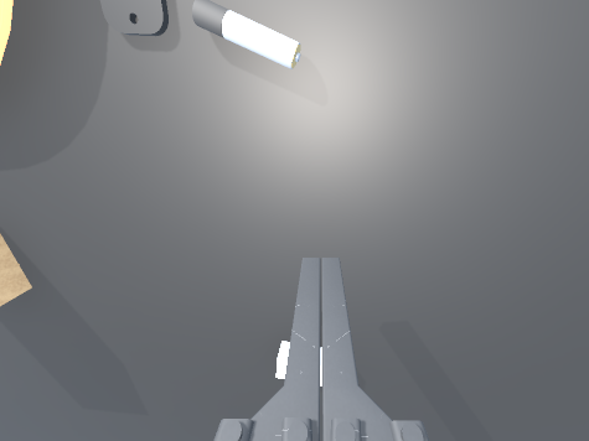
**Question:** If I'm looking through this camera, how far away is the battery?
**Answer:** The camera's distance to the battery comes out to 9.9 centimetres.

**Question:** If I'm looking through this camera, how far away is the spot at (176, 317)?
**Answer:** The camera's distance to the spot at (176, 317) comes out to 18.0 centimetres.

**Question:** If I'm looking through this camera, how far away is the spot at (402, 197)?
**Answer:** The camera's distance to the spot at (402, 197) comes out to 12.8 centimetres.

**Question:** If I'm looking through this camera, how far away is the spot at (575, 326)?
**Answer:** The camera's distance to the spot at (575, 326) comes out to 14.7 centimetres.

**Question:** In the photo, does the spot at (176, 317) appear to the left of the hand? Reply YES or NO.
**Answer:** YES.

